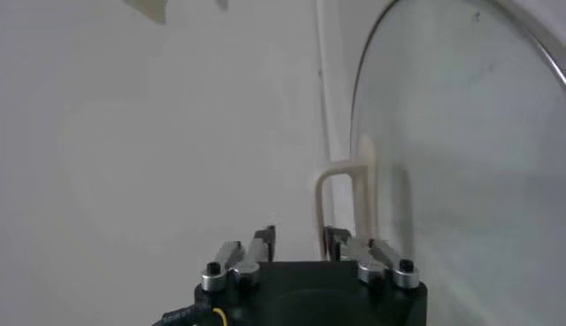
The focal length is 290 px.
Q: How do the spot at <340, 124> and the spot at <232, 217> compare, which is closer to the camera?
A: spot at <340, 124>
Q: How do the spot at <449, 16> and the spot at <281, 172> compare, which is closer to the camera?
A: spot at <449, 16>
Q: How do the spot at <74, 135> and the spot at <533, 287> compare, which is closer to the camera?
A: spot at <533, 287>
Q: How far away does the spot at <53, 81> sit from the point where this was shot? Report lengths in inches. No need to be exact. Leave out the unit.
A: 20
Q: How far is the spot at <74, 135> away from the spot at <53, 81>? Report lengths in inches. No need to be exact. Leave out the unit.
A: 4
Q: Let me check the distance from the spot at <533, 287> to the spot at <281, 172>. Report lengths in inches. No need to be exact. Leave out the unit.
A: 18
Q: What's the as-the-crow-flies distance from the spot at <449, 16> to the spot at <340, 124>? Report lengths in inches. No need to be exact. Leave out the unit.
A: 11
